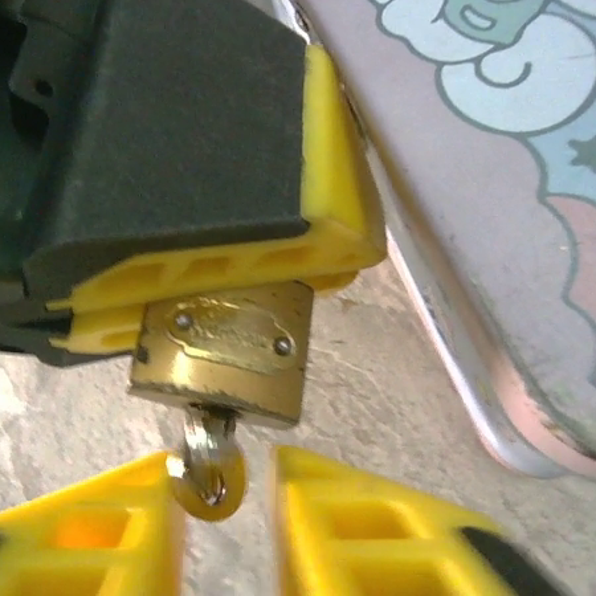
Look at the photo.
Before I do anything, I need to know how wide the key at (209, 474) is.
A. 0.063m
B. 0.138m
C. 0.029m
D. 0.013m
D. 0.013m
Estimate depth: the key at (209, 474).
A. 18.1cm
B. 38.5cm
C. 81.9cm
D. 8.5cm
D. 8.5cm
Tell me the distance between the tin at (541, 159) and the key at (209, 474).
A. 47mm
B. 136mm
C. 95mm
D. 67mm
D. 67mm
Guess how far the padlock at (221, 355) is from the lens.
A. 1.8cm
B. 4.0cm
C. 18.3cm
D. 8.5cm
D. 8.5cm
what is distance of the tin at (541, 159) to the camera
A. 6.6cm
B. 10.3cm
A. 6.6cm
